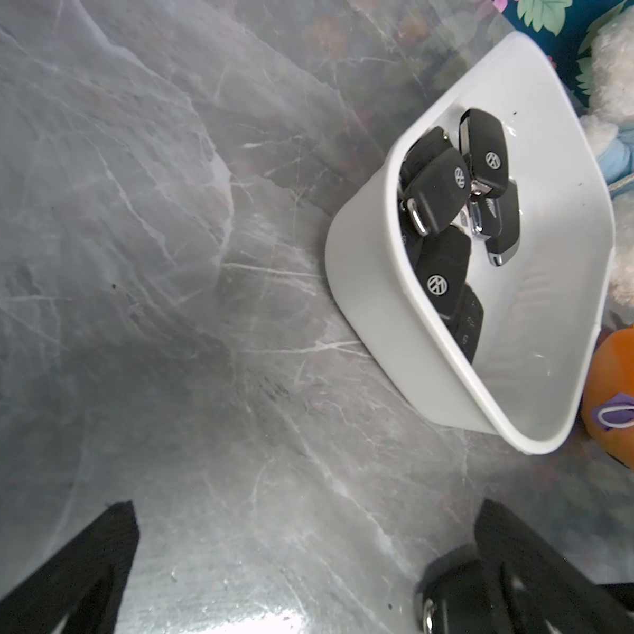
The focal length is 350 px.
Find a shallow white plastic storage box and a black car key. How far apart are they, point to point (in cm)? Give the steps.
Shallow white plastic storage box: pixel (504, 80), depth ≈ 25.1 cm
Black car key: pixel (483, 141), depth ≈ 25.1 cm
Difference across the image ≈ 4.4 cm
Depth difference = 25.1 − 25.1 = 0.0 cm
Straight-line distance = √(difference across the image² + depth difference²) = √(4.4² + 0.0²) = 4.4 cm
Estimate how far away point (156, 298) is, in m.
0.148
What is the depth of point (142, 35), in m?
0.165
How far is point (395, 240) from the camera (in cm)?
13.7
